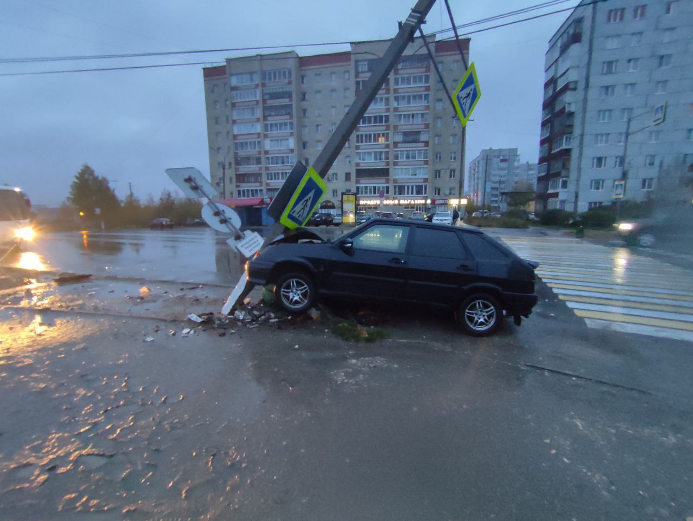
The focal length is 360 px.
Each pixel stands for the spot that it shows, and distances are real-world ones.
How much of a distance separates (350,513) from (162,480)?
131 centimetres

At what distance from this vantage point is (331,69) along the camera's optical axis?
63188 mm

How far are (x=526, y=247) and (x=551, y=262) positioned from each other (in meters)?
5.40

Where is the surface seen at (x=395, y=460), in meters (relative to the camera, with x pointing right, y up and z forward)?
(0.37, -1.49, 2.68)

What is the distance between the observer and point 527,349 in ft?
16.1

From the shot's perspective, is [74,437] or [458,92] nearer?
[74,437]

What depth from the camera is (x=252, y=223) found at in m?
44.2

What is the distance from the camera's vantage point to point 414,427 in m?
3.09

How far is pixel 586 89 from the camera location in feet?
156

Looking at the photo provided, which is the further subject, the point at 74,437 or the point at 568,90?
the point at 568,90

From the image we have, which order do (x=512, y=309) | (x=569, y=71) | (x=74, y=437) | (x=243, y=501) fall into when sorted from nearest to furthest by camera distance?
(x=243, y=501)
(x=74, y=437)
(x=512, y=309)
(x=569, y=71)

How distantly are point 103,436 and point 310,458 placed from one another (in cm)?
173

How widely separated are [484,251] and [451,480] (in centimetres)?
368

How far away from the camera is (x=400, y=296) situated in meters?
5.44

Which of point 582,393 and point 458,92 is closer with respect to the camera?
point 582,393

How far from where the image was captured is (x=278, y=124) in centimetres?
6412

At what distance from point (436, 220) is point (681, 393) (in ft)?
94.9

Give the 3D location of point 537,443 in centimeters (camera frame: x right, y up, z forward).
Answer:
(156, -149, 293)

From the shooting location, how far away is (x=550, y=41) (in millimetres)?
54812

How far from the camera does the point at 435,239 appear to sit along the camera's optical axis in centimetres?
553

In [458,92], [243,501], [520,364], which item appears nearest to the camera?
[243,501]

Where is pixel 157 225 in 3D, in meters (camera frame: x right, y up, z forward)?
(-23.15, 4.27, 43.81)

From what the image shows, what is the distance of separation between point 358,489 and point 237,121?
7127cm
